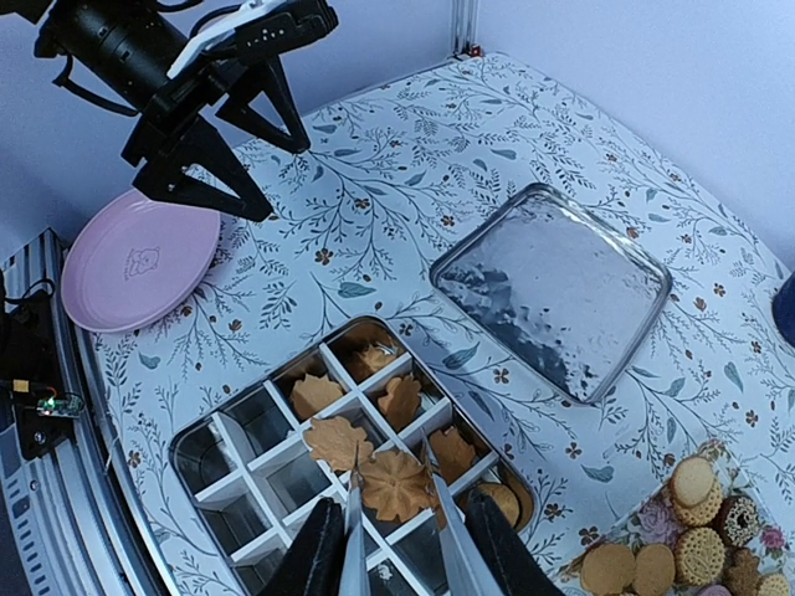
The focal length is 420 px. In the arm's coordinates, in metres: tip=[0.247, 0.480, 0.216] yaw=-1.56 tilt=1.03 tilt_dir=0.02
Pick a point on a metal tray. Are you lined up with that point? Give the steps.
Metal tray: at (553, 292)
Going straight down, the gripper lands at: (410, 531)
Offset right in the picture ≈ 0.134 m
Offset up in the picture ≈ 0.193 m
Picture right, in the arm's axes = (cos(yaw), sin(yaw)) = (cos(-1.56), sin(-1.56)) = (0.011, -1.000)
Picture up, in the arm's axes = (-sin(yaw), cos(yaw)) = (1.000, 0.011)
Move = offset right * picture right + offset up * picture up = 0.134 * (0.011, -1.000) + 0.193 * (1.000, 0.011) = (0.194, -0.132) m
New position = tip + move = (0.247, 0.480) + (0.194, -0.132) = (0.441, 0.348) m
Length of the move = sqrt(0.194^2 + (-0.132)^2) = 0.235 m
Lined up (within 0.02 m)? 0.235 >= 0.02, so no
